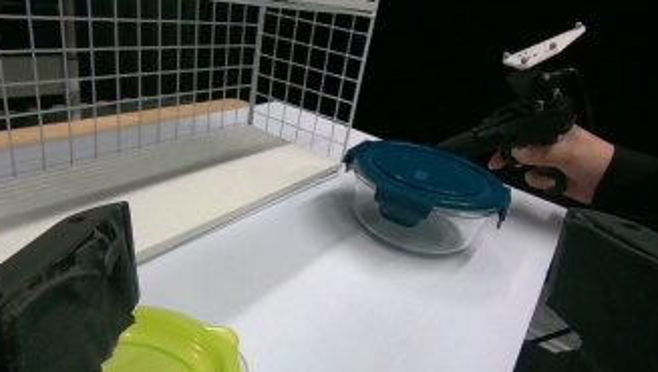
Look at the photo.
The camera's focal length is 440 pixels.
Where along the depth axis is the blue container located at x=427, y=194, counting from the camera? Give it in cm. Answer in a sentence. -> Seen from the camera, the blue container located at x=427, y=194 lies at a depth of 39.2 centimeters.
Check whether the distance from the camera to the spot at x=369, y=218 exceeds 30 centimeters. Return a boolean. -> True
Which is the far one, the spot at x=546, y=99 or the spot at x=538, y=220? Answer in a sentence. -> Between the spot at x=546, y=99 and the spot at x=538, y=220, the one lying at greater depth is the spot at x=538, y=220.
For my depth test, please say which of the spot at x=526, y=238 and the spot at x=371, y=167 is the farther object. Answer in a sentence. -> Of the spot at x=526, y=238 and the spot at x=371, y=167, the one farther from the camera is the spot at x=526, y=238.
is the camera less than 100 centimeters away from the spot at x=622, y=188
Return a boolean. -> True
If I'm looking through this camera, how far away is the spot at x=397, y=43? Give it in cm. Answer in a sentence. -> Along the camera's viewing axis, the spot at x=397, y=43 is 130.9 centimeters out.
